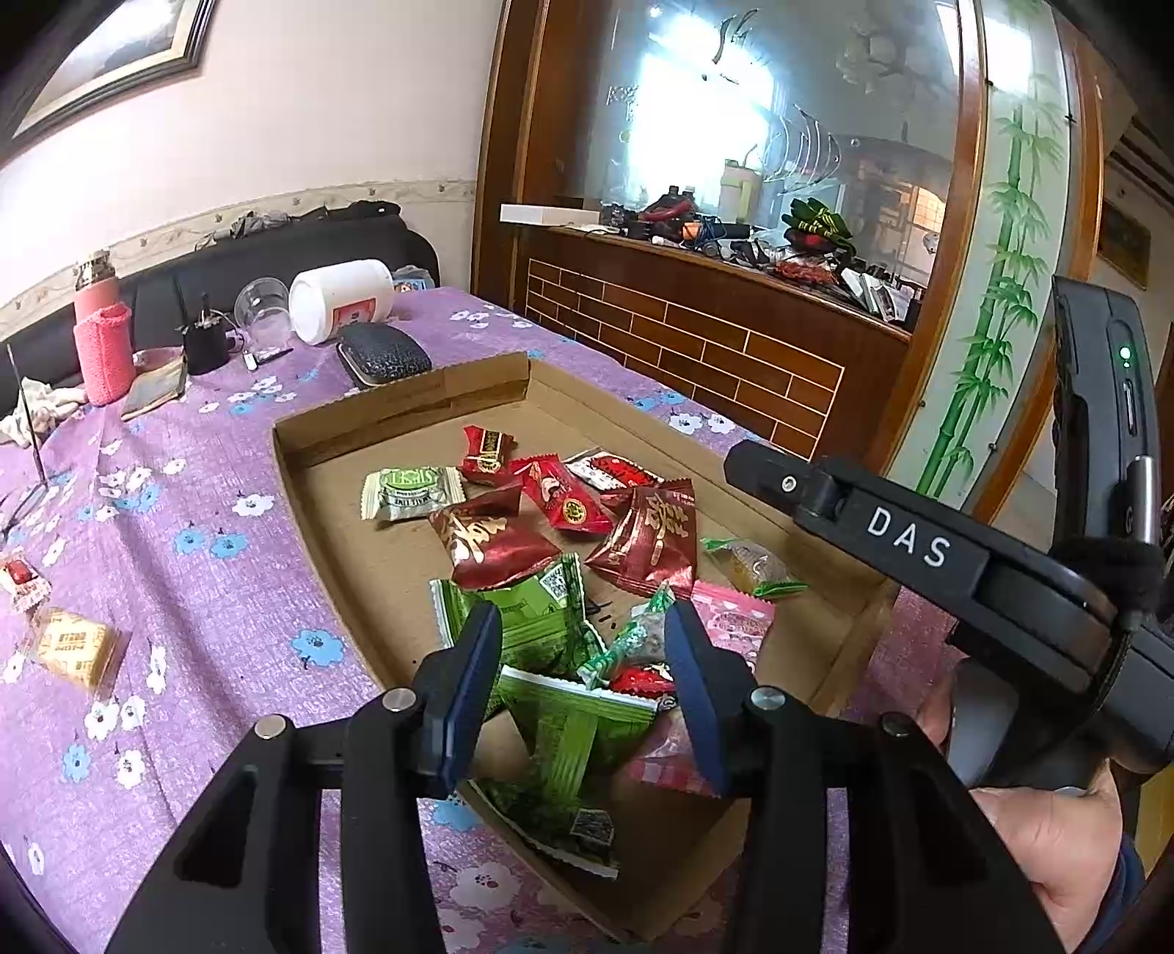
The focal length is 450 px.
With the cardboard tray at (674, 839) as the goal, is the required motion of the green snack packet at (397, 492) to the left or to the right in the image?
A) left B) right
B) right
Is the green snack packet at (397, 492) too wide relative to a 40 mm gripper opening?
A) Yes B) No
B) No
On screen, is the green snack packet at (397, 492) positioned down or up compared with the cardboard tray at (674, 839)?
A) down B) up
B) up
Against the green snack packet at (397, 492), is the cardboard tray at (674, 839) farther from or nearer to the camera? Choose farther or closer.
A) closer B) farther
A) closer
